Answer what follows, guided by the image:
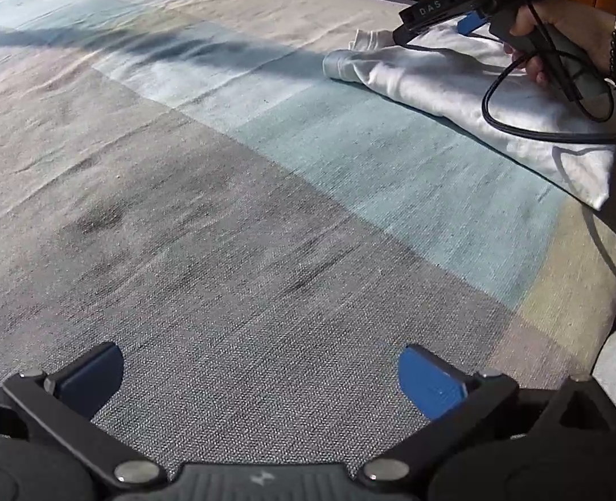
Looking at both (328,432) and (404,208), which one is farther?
(404,208)

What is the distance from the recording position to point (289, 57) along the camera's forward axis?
0.402 m

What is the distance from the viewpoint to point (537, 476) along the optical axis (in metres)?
0.056

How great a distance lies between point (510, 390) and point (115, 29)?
1.965 ft

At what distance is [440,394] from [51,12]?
86.0 cm

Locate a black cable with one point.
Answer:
[550, 135]

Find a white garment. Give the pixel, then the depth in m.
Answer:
[464,89], 0.326 m

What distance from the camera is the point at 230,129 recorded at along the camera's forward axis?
309mm

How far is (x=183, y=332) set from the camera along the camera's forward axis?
197 millimetres

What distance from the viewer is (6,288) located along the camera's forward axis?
20.3 centimetres

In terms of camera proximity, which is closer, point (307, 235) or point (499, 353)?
point (499, 353)

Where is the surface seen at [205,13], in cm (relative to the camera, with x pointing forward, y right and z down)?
(50.4, -13.4, -32.6)

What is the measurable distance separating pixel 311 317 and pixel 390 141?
0.161m

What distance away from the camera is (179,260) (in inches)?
8.93

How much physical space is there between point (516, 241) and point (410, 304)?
0.299ft

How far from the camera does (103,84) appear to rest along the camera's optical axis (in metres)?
0.367

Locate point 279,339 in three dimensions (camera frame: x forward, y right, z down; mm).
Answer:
(199, -13, 43)

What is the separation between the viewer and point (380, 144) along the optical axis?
30.2 cm

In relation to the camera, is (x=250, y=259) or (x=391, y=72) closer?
(x=250, y=259)
